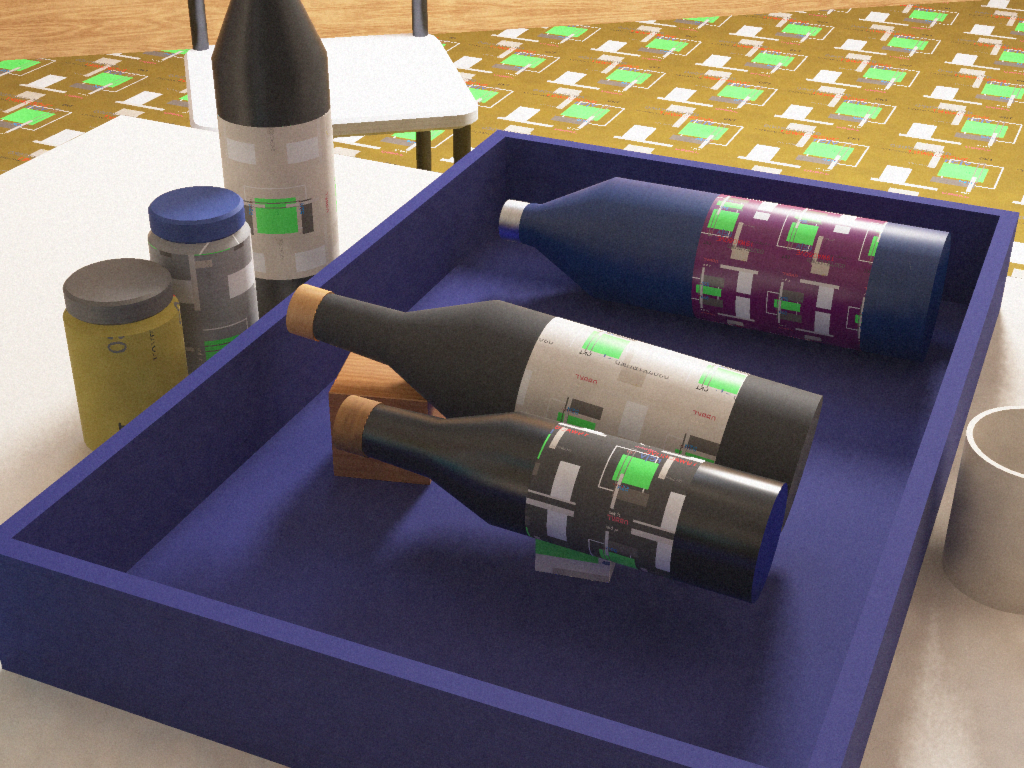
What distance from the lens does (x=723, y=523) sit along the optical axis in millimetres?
668

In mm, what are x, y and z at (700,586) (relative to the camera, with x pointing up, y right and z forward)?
(-97, 90, 689)

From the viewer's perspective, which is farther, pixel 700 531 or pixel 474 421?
pixel 474 421

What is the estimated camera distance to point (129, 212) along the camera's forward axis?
1.19 m

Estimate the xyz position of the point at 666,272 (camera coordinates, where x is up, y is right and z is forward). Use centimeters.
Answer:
(7.6, 10.5, 97.7)

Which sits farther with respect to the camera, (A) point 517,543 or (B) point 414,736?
(A) point 517,543

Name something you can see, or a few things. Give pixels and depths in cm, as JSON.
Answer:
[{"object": "jar", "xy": [121, 342], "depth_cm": 81.8}]

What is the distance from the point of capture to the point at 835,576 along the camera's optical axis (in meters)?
0.77

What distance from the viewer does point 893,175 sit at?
10.471ft

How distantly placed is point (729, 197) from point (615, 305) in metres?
0.12

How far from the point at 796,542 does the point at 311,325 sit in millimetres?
299

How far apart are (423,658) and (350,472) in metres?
0.17

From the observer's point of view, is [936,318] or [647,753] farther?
[936,318]

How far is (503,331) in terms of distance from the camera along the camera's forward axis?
774mm

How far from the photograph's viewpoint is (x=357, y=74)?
92.28 inches

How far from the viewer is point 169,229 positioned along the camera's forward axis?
2.781ft

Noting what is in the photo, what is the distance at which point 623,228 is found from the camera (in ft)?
3.23

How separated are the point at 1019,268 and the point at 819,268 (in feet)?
6.60
